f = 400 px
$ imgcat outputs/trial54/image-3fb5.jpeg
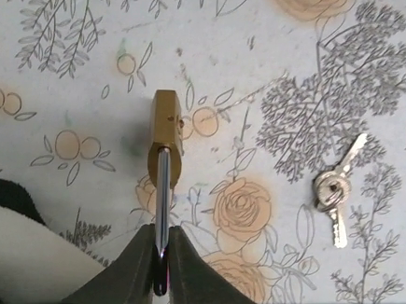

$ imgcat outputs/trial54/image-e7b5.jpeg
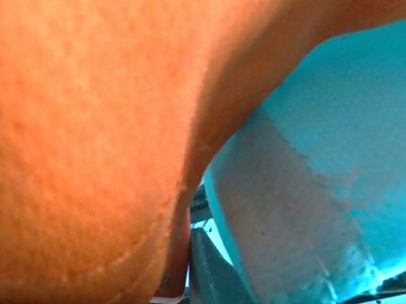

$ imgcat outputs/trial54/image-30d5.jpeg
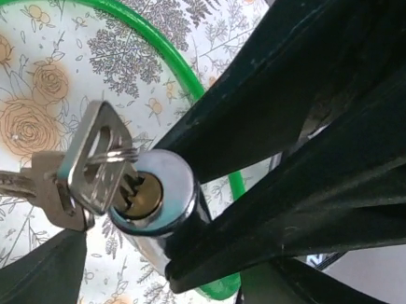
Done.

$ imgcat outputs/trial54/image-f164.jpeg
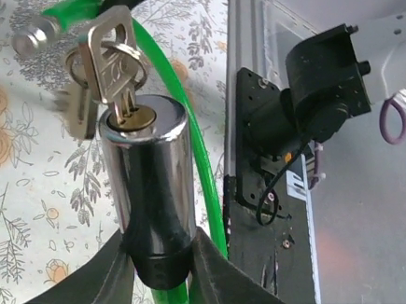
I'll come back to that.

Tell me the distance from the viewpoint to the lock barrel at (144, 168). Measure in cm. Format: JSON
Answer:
{"result_cm": 10.0}
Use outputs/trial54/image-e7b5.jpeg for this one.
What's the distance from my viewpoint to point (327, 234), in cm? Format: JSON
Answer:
{"result_cm": 8.6}
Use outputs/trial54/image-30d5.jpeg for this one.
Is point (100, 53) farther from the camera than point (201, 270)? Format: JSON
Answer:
{"result": true}
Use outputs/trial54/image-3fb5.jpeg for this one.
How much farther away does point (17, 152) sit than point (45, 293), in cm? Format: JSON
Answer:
{"result_cm": 3.5}
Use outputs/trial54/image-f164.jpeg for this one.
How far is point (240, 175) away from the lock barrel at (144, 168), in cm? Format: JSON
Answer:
{"result_cm": 34.9}
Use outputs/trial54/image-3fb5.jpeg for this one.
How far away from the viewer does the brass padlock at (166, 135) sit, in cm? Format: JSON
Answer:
{"result_cm": 13.5}
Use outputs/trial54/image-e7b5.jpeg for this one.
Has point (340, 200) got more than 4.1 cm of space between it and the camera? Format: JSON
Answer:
{"result": true}
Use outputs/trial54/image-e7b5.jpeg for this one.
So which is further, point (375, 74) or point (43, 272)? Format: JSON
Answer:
{"result": "point (375, 74)"}
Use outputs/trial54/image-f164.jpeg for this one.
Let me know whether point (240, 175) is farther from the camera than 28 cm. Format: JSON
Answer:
{"result": true}
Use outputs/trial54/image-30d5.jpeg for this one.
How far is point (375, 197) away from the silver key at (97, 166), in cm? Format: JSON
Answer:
{"result_cm": 6.2}
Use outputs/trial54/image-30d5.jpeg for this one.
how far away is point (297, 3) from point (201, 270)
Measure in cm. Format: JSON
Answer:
{"result_cm": 6.3}
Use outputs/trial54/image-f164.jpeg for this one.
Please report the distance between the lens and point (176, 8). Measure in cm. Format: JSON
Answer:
{"result_cm": 53.1}
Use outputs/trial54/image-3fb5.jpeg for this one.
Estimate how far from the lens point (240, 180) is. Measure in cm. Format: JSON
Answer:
{"result_cm": 18.1}
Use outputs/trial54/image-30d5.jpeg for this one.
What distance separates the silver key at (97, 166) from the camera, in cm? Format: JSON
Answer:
{"result_cm": 7.8}
